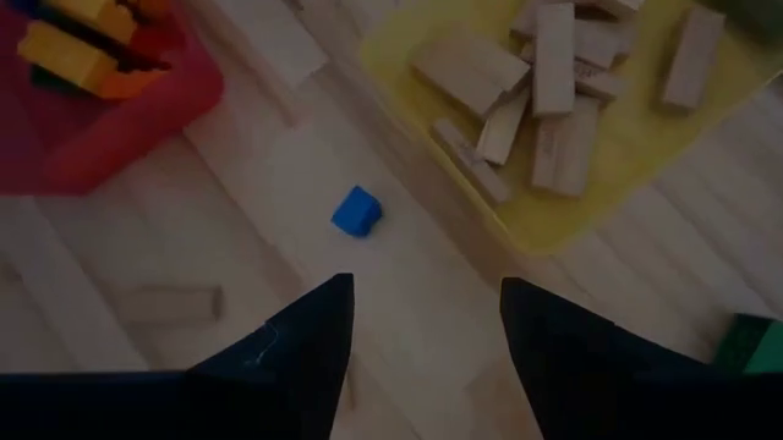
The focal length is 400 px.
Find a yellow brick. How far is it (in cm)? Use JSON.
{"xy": [53, 49], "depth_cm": 30.0}
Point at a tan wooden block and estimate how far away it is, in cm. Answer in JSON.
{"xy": [438, 62], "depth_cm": 30.0}
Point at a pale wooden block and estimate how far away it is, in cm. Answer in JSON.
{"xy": [502, 127], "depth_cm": 29.4}
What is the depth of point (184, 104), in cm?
31.0
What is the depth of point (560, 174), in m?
0.28
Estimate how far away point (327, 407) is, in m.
0.08
